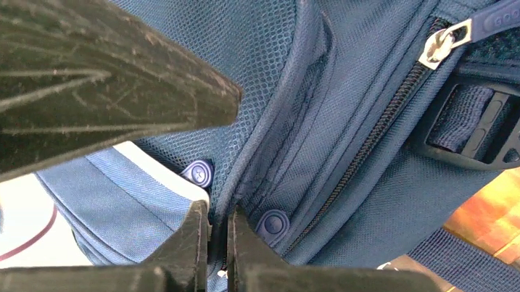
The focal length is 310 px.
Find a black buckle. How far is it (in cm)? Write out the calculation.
Position in the image: (509, 153)
Opposite edges: (468, 167), (482, 80)
Apparent size = √((482 - 468)² + (167 - 80)²) = 88 px
Real size ≈ 3.5 cm
Distance = focal length × real size / apparent size = 310 × 3.5 / 88 = 12.3 cm
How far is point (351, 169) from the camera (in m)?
0.143
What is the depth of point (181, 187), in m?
0.153
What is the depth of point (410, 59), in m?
0.127
